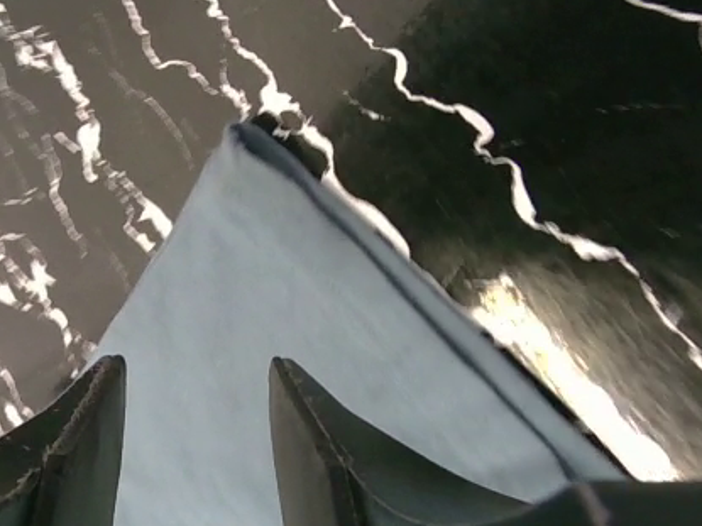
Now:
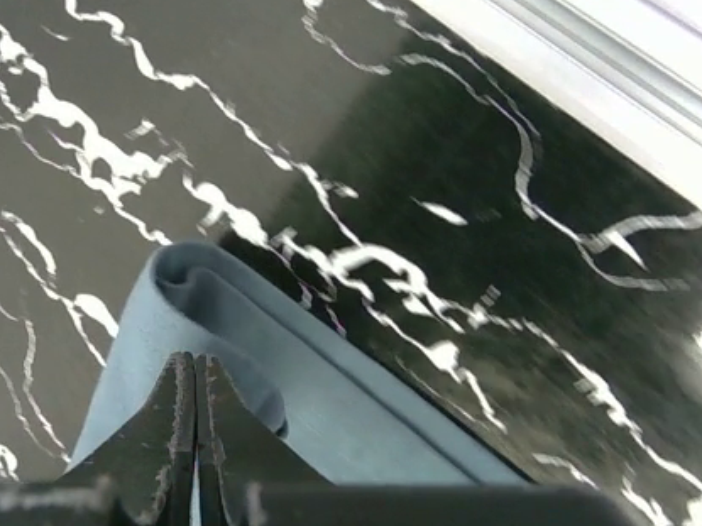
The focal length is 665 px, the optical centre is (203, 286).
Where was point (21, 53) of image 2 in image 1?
[291, 111]
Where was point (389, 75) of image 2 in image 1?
out of view
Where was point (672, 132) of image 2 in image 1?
out of view
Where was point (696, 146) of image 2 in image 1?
out of view
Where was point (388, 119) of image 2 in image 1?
out of view
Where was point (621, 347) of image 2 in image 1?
out of view
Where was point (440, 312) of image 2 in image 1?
out of view
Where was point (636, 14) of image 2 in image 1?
out of view
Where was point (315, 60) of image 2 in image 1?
out of view
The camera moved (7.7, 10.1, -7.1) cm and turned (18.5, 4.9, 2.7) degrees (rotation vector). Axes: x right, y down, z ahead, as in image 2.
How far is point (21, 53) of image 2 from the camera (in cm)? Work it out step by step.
In image 1: (291, 111)
Lens distortion: small
With the camera's turn undone = (291, 111) rotated by (-18.5, -4.9, -2.7) degrees = (228, 328)
Shift in y = 328 − 53 = 275 px
Pixels from centre = 328 − 286 = 42 px
Depth = (focal length × move down − pixels from centre × move ahead) / shift = (665 × 10.1 − 42 × (-7.1)) / 275 = (6716.5 − (-298.2)) / 275 = 7014.7 / 275 = 25.5 cm
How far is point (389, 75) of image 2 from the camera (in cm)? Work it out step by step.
In image 1: out of view, so can't triangulate
Depth by eye ≈ 17.8 cm
